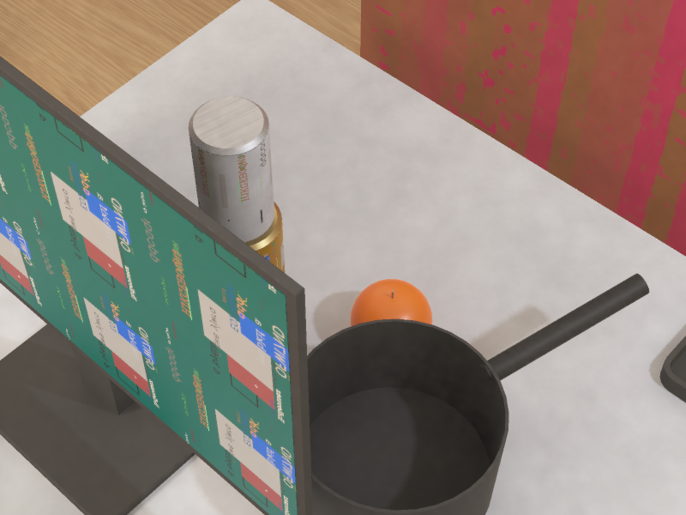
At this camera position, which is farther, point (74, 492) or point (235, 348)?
point (74, 492)

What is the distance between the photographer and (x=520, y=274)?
1405 millimetres

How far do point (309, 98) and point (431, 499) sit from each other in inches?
21.43

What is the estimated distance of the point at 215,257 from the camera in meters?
0.855

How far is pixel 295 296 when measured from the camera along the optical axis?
2.646 feet

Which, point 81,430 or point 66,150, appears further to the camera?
point 81,430

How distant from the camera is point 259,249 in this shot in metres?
1.151

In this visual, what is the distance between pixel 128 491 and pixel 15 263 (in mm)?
240

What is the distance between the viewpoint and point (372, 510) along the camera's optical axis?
1.109m

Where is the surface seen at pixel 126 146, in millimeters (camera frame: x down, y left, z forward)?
(-128, 250, 1516)

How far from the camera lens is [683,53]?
1.557 metres

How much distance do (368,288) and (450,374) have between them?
0.123 m

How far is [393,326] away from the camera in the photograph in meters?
1.233

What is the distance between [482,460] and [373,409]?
118 millimetres

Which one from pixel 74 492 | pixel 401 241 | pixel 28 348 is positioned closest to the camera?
pixel 74 492

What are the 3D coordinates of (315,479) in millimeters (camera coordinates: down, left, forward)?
(190, 24, 1126)

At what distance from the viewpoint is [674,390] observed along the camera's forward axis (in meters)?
1.309
